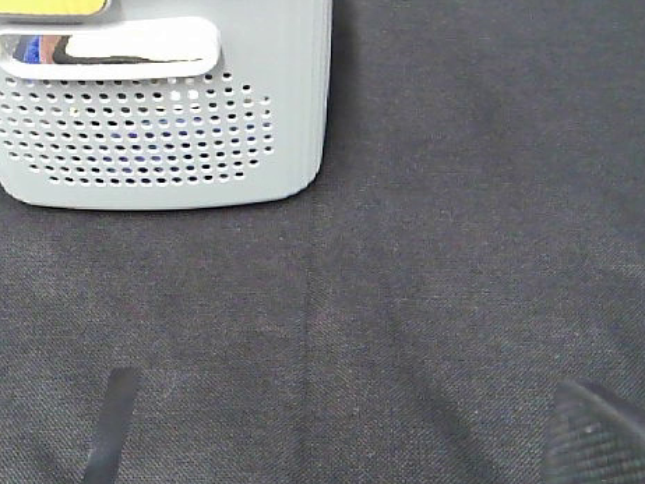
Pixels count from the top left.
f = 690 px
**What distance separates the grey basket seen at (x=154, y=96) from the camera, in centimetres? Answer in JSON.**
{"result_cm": 36.2}

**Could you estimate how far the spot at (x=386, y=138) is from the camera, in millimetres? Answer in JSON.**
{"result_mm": 481}

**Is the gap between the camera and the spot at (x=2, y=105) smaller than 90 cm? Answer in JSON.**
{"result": true}

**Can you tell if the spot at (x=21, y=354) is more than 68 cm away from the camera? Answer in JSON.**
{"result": false}

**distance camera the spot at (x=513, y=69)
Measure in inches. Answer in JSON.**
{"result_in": 20.8}

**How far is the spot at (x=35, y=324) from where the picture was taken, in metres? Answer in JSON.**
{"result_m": 0.387}

